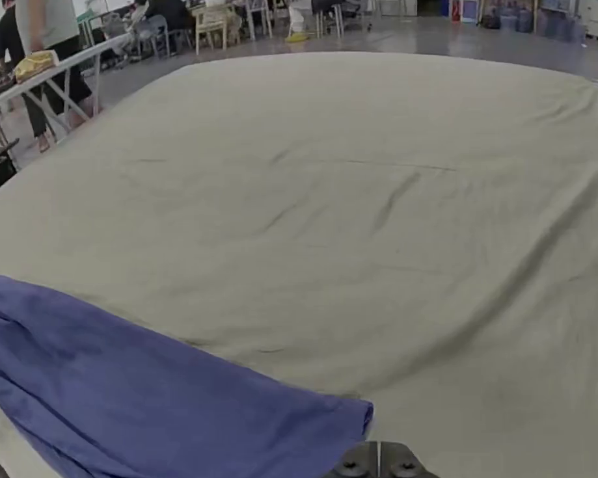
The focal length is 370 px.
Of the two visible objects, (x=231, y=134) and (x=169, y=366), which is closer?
(x=169, y=366)

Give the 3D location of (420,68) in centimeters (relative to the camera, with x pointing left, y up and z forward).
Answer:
(-34.4, 53.1, 102.0)

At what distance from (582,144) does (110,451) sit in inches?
33.81

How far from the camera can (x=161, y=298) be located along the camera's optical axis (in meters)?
0.422

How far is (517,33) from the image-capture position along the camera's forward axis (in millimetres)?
4582

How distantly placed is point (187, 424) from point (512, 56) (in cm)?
444.3

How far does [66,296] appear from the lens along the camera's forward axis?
45.5 centimetres

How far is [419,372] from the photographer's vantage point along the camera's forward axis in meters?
0.287

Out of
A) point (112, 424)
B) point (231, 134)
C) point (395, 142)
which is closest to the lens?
point (112, 424)

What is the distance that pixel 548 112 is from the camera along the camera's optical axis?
69.0 centimetres

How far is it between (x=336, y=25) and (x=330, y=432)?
5451 millimetres

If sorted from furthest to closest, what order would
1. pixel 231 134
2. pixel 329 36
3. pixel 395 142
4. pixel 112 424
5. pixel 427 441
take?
pixel 329 36 → pixel 231 134 → pixel 395 142 → pixel 112 424 → pixel 427 441

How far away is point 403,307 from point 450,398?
0.346 ft

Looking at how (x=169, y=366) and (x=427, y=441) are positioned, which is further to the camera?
(x=169, y=366)

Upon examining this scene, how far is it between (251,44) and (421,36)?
92.42 inches

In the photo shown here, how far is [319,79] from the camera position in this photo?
3.351ft

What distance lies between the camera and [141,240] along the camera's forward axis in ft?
1.718

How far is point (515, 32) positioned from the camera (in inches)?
181.12

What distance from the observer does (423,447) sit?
237 millimetres

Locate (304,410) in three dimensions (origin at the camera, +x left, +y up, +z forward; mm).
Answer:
(-1, -137, 278)

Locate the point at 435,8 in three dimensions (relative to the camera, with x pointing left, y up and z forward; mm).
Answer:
(-2339, 4500, 5926)

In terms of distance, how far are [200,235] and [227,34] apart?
5.487 m

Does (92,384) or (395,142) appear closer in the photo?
(92,384)
